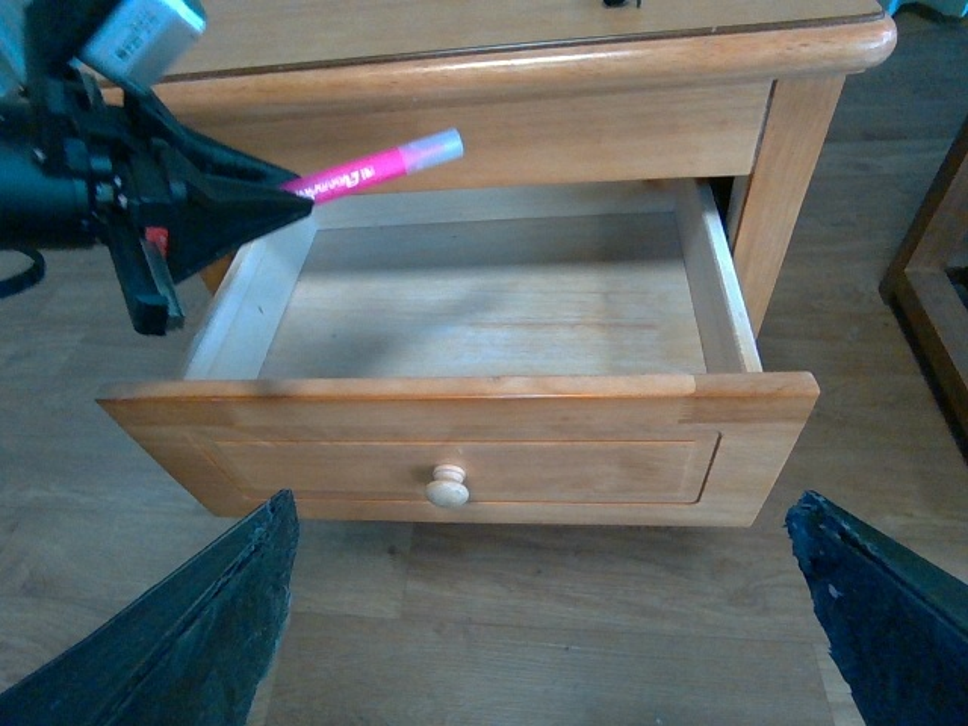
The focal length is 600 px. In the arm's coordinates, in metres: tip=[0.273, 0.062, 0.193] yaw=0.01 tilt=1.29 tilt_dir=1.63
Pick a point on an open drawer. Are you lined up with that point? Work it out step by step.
Open drawer: pixel (454, 424)
Spot straight below the gripper: below the image
Gap right in the image: about -0.047 m
Gap up in the image: about 0.143 m
Image right, in the arm's axes = (cos(yaw), sin(yaw)) = (cos(0.01), sin(0.01)) = (1.000, 0.010)
Image up, in the arm's axes = (-sin(yaw), cos(yaw)) = (-0.010, 1.000)
Move = gap right * image right + gap up * image up = -0.047 * (1.000, 0.010) + 0.143 * (-0.010, 1.000) = (-0.048, 0.143) m
Target = tip + move = (0.273, 0.062) + (-0.048, 0.143) = (0.225, 0.205) m
Length of the move = sqrt((-0.048)^2 + 0.143^2) = 0.151 m
Lined up (within 0.02 m)? 0.151 >= 0.02, so no
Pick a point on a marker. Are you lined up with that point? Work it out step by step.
Marker: pixel (378, 165)
Spot straight below the gripper: below the image
Gap right in the image: about -0.069 m
Gap up in the image: about 0.218 m
Image right, in the arm's axes = (cos(yaw), sin(yaw)) = (cos(0.01), sin(0.01)) = (1.000, 0.010)
Image up, in the arm's axes = (-sin(yaw), cos(yaw)) = (-0.010, 1.000)
Move = gap right * image right + gap up * image up = -0.069 * (1.000, 0.010) + 0.218 * (-0.010, 1.000) = (-0.071, 0.217) m
Target = tip + move = (0.273, 0.062) + (-0.071, 0.217) = (0.202, 0.279) m
Length of the move = sqrt((-0.071)^2 + 0.217^2) = 0.228 m
Lined up (within 0.02 m)? 0.228 >= 0.02, so no
